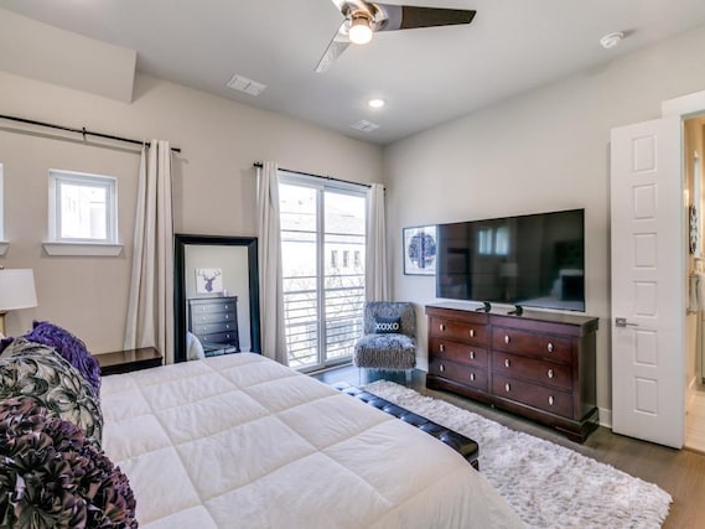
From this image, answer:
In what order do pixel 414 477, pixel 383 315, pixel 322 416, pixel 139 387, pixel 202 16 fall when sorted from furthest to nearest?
pixel 383 315, pixel 202 16, pixel 139 387, pixel 322 416, pixel 414 477

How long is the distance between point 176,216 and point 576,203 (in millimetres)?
3647

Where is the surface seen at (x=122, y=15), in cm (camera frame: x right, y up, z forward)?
(-154, 167, 235)

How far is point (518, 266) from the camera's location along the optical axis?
10.5 ft

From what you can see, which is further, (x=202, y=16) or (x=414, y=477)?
(x=202, y=16)

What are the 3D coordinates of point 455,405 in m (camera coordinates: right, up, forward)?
(0.98, -1.33, 3.25)

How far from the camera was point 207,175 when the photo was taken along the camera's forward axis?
11.2ft

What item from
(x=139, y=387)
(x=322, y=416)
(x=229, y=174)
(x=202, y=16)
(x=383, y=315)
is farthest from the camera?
(x=383, y=315)

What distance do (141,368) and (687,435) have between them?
13.9 ft

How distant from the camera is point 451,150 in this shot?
4069 mm

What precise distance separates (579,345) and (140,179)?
3.83 meters

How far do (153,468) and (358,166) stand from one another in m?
4.10

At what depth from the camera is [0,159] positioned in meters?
2.50

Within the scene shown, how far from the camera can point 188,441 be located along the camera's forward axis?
1352mm

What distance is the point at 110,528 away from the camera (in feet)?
2.19

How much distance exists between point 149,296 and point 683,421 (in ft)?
13.9

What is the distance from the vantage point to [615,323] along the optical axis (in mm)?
2756

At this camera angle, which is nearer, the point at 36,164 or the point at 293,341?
the point at 36,164

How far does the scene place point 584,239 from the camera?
9.32ft

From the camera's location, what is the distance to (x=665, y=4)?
2202 mm

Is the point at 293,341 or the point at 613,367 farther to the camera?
the point at 293,341

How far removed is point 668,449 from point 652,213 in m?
1.74

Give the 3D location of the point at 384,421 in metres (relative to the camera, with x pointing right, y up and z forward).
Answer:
(0.14, -0.67, 1.47)
